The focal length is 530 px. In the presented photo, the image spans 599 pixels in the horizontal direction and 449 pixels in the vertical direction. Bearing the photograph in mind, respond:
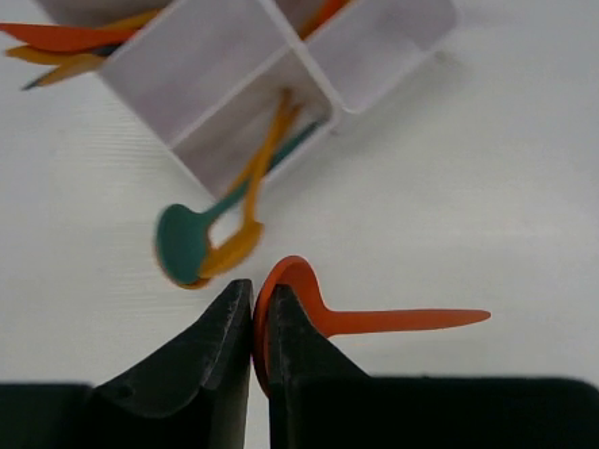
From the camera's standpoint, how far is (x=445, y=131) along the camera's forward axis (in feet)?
1.29

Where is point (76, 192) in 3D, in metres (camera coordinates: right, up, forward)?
(-0.163, 0.023, 0.381)

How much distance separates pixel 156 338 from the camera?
1.246 ft

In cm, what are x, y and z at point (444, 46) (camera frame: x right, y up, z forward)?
(10.6, 13.1, 39.3)

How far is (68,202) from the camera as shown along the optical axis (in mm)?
381

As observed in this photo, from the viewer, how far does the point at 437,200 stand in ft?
1.28

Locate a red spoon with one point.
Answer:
[394,319]

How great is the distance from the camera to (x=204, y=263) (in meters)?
0.28

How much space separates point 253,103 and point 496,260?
0.21 m

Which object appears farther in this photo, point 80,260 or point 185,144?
point 80,260

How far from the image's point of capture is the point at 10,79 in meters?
0.38

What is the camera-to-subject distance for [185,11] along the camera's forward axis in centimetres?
28.4

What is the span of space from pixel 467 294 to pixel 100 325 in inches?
10.57

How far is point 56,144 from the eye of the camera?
381mm

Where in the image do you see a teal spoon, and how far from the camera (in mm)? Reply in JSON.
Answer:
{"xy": [179, 245], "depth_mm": 269}

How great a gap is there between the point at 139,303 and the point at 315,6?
25.1cm

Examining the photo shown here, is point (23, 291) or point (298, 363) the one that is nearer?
point (298, 363)

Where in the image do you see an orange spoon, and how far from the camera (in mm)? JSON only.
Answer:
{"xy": [237, 242], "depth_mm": 276}

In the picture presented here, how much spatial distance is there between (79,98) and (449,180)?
0.28 m
